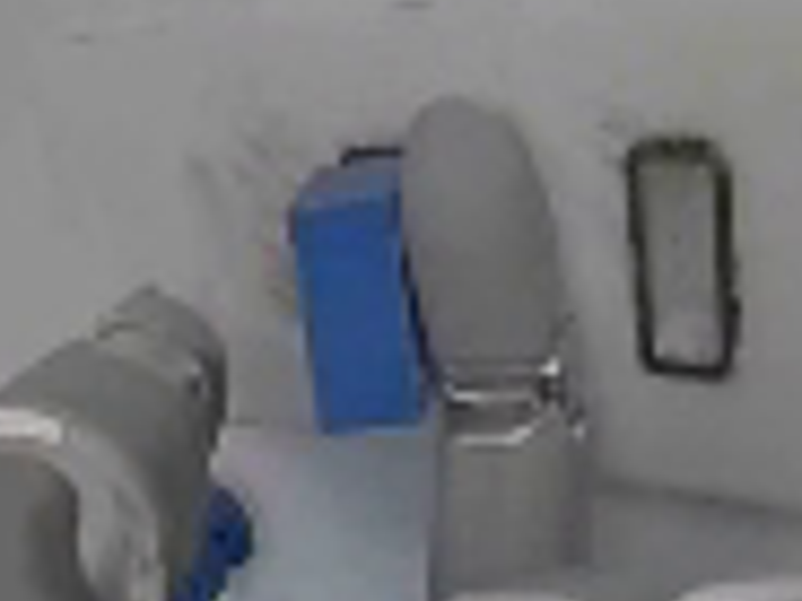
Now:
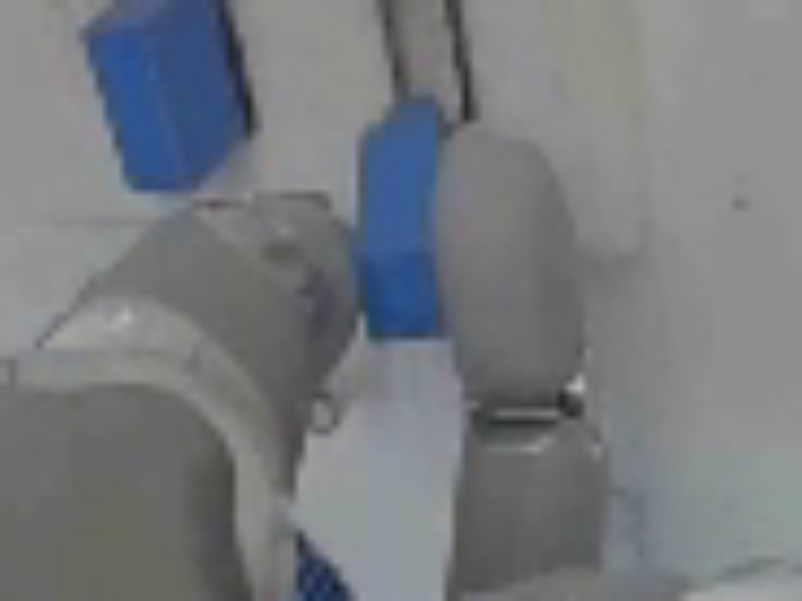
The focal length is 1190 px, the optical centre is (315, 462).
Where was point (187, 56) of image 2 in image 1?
[379, 256]
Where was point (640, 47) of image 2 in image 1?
out of view
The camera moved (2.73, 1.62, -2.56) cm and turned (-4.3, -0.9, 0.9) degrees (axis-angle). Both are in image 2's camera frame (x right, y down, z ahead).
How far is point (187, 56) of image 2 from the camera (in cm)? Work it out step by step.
Match in image 1: (379, 256)
Lens distortion: too large to triangulate
Estimated depth ≈ 15.7 cm
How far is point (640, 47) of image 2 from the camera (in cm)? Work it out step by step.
Match in image 1: out of view, so can't triangulate
Estimated depth ≈ 14.1 cm
